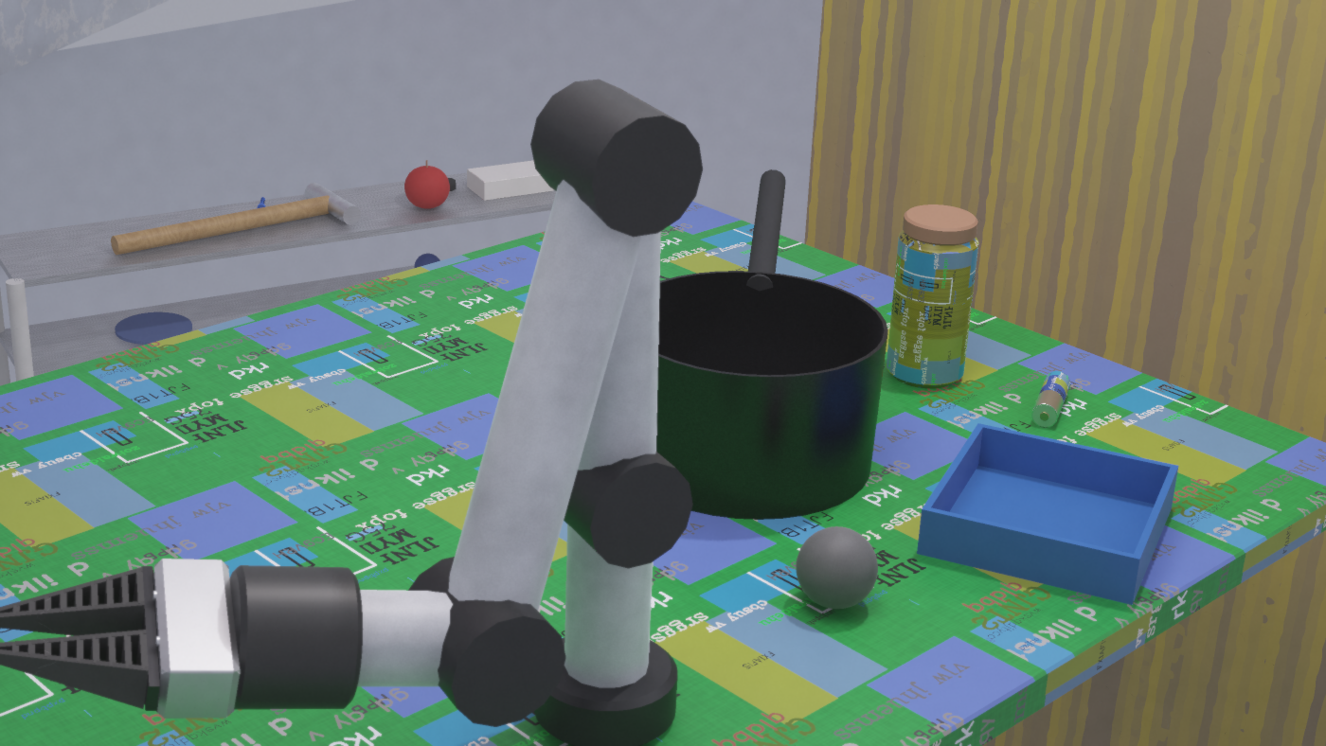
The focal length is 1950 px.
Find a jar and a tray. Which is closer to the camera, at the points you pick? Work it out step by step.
Jar: pixel (932, 295), depth ≈ 158.4 cm
Tray: pixel (1052, 506), depth ≈ 143.8 cm
Comparison: 143.8 < 158.4
Answer: tray
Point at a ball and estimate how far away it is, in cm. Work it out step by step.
Location: (836, 567)
Opposite edges: (836, 526), (836, 608)
Span in pixels = 608 - 526 = 82 px
True span ≈ 5.3 cm
Distance from the camera = focal length * true span / span in pixels = 1950 * 5.3 / 82 = 126.0 cm
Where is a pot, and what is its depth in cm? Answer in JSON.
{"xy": [767, 418], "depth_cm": 137.1}
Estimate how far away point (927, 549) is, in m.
1.366
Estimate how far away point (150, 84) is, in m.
5.461
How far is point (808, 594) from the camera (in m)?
1.286
